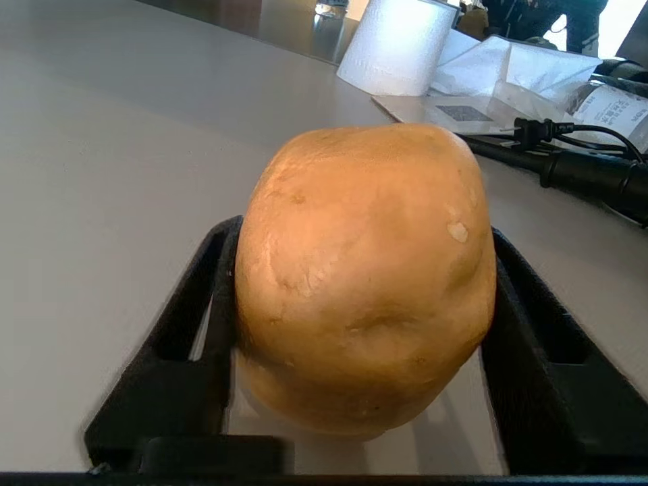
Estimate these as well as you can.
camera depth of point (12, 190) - 18.7 cm
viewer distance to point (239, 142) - 28.5 cm
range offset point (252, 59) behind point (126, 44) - 6.3 cm
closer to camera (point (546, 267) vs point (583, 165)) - Point (546, 267)
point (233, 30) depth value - 56.3 cm
